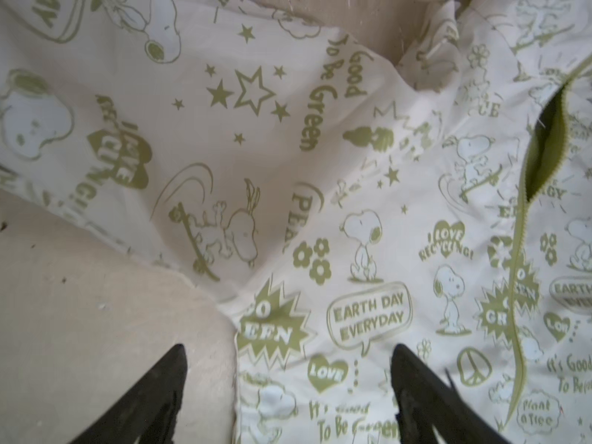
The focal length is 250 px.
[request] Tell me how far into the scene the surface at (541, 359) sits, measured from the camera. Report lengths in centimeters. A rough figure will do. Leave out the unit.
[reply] 24
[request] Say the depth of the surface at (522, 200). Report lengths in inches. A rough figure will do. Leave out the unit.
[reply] 9
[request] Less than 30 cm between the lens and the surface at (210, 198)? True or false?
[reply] True
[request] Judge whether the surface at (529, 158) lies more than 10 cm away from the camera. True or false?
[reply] True
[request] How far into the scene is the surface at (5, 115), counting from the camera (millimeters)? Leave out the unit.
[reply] 104
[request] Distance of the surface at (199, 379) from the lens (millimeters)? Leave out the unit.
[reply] 166
